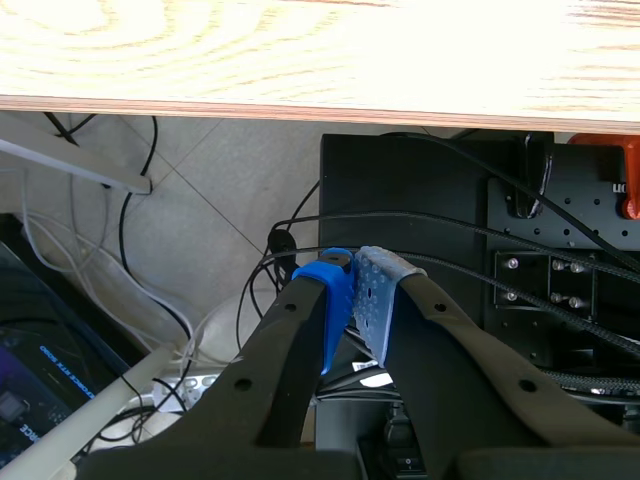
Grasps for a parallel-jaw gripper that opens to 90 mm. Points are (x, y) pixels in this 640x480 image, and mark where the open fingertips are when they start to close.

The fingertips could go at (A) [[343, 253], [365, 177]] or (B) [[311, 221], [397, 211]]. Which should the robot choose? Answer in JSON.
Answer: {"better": "B", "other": "slips"}

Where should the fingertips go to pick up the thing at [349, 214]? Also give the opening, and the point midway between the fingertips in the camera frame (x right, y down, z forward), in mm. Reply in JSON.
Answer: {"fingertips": [[318, 218], [389, 211]], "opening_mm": 65, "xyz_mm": [29, -29, 355]}

